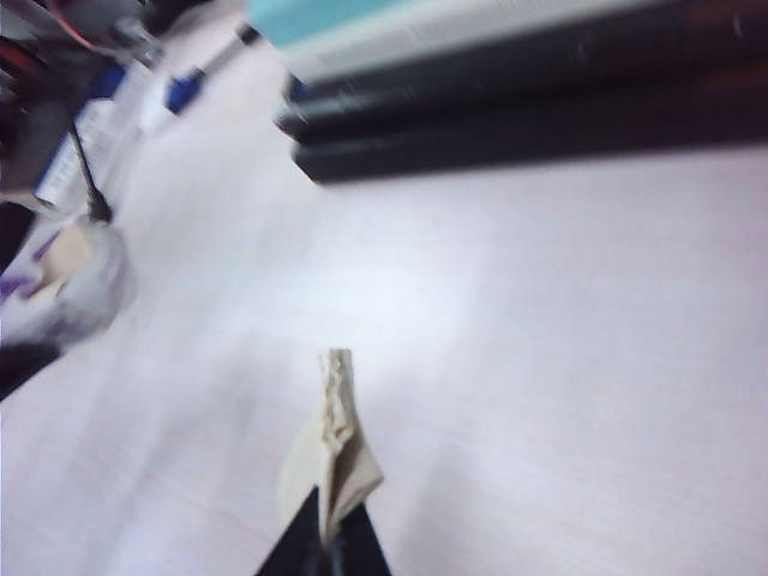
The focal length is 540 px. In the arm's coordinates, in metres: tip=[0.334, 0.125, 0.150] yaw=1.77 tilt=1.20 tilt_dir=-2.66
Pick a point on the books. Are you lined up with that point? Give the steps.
Books: at (528, 107)
Spot straight below the gripper: (582, 565)
Offset right in the image ~ 0.019 m (measured in the arm's xy plane; from this camera angle, the point appears left of the landing spot)
Offset up in the image ~ 0.171 m
Image right, in the arm's axes = (cos(yaw), sin(yaw)) = (cos(1.77), sin(1.77)) = (-0.198, 0.980)
Image up, in the arm's axes = (-sin(yaw), cos(yaw)) = (-0.980, -0.198)
Move = offset right * image right + offset up * image up = 0.019 * (-0.198, 0.980) + 0.171 * (-0.980, -0.198) = (-0.171, -0.015) m
Goal = tip + move = (0.334, 0.125) + (-0.171, -0.015) = (0.163, 0.110) m
Length of the move = sqrt((-0.171)**2 + (-0.015)**2) = 0.172 m
Lined up (within 0.02 m)? 0.172 >= 0.02, so no
